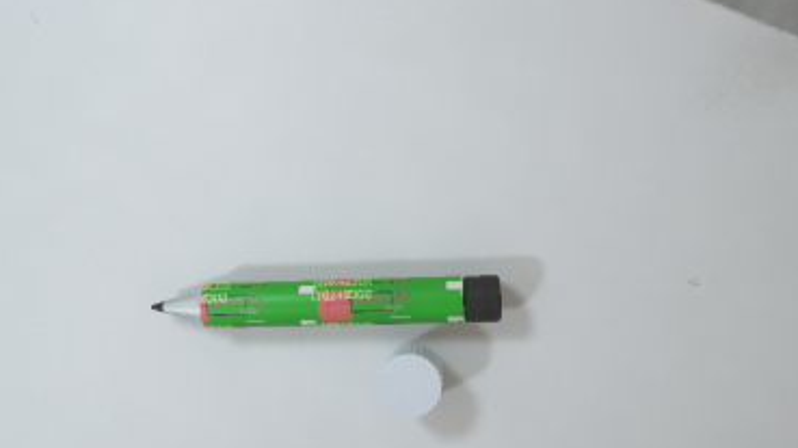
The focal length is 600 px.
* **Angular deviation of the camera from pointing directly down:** 6°
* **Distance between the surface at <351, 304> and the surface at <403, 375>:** 3 cm
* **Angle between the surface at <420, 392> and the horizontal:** 0°
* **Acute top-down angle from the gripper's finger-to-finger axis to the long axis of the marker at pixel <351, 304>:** 3°
